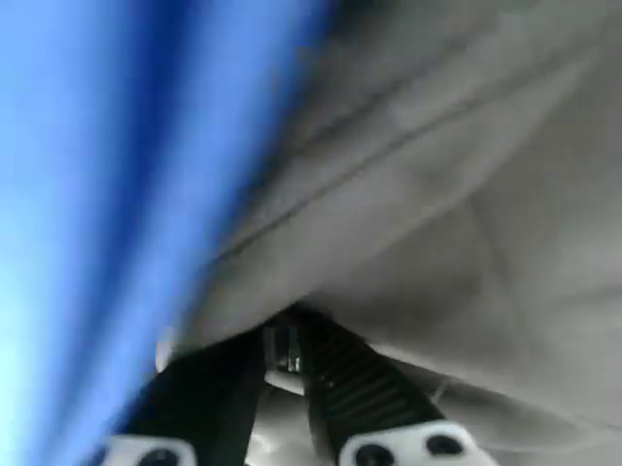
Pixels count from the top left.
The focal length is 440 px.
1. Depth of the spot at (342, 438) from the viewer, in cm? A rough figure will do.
Roughly 8 cm.
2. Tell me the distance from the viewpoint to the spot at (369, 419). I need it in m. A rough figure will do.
0.08 m or so.
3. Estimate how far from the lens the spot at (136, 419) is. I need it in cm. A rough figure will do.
Looks like 8 cm.
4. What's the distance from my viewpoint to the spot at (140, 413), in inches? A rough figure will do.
Estimated at 3 in.
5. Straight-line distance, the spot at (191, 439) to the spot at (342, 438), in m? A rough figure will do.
My estimate is 0.03 m.
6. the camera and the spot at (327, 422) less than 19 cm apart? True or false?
true
